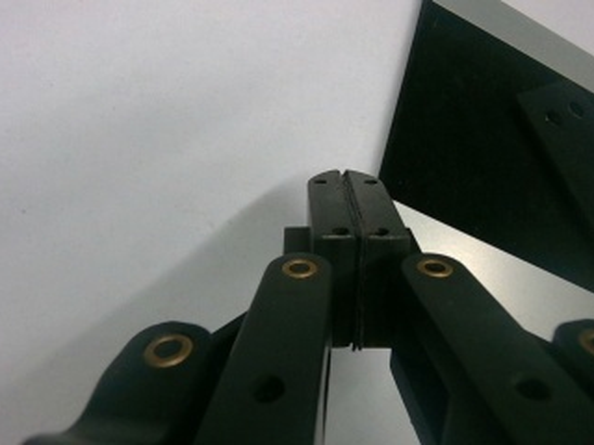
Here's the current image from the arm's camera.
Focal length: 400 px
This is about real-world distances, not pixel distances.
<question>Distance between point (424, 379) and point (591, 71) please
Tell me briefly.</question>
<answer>Looks like 22.3 cm.</answer>
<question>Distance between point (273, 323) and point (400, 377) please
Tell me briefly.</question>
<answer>Looks like 3.3 cm.</answer>
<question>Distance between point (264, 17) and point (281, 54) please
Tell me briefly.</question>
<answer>Looks like 1.9 cm.</answer>
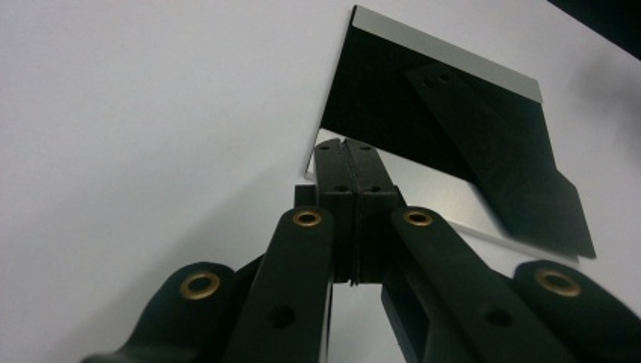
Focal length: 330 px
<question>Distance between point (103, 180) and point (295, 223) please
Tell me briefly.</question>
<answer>Looks like 10.5 cm.</answer>
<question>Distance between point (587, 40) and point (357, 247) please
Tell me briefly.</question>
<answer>Looks like 43.3 cm.</answer>
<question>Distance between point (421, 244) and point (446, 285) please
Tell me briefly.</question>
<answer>Looks like 1.3 cm.</answer>
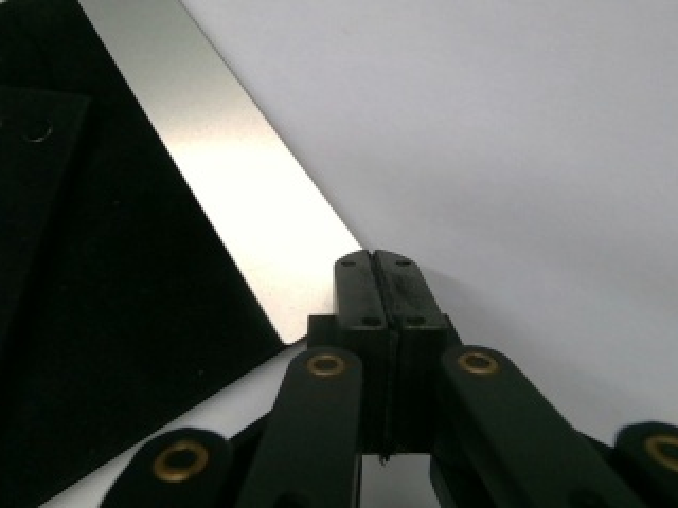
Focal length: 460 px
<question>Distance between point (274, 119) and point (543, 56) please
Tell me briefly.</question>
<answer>Looks like 8.6 cm.</answer>
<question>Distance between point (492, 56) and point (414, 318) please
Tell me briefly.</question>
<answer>Looks like 10.5 cm.</answer>
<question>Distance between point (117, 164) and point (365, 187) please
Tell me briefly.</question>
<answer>Looks like 7.4 cm.</answer>
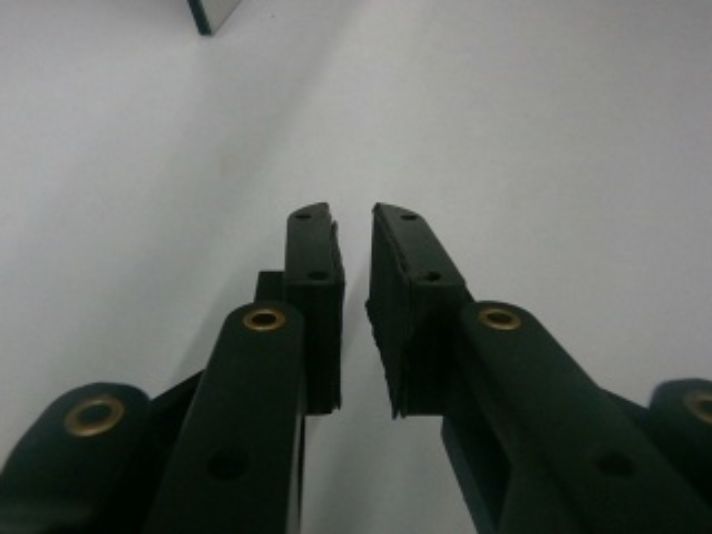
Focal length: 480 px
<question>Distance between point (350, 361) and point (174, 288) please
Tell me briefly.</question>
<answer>Looks like 4.9 cm.</answer>
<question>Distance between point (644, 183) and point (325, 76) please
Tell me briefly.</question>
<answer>Looks like 10.9 cm.</answer>
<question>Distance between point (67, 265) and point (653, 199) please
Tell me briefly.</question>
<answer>Looks like 17.5 cm.</answer>
